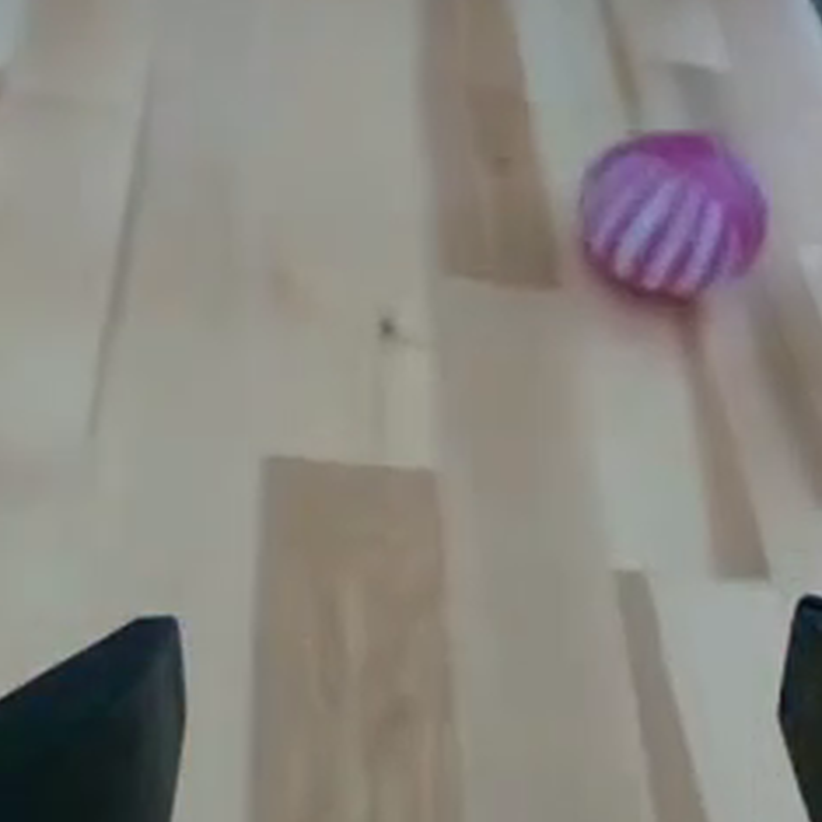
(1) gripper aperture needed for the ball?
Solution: ~0.056 m.
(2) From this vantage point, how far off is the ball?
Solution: ~0.328 m.
